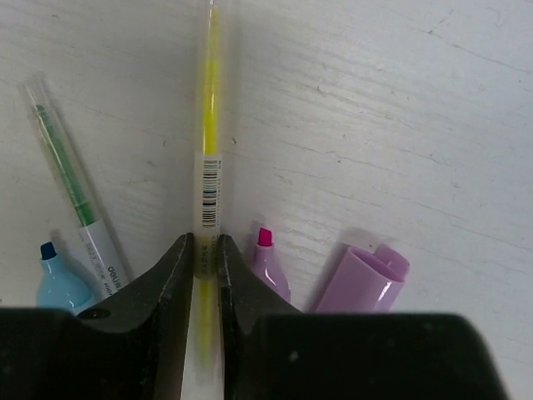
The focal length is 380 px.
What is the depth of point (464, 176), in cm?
13.9
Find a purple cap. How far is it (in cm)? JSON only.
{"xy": [368, 282], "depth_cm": 13.7}
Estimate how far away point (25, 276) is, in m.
0.156
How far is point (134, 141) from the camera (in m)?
0.138
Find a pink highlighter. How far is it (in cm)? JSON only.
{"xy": [266, 268], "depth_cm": 14.8}
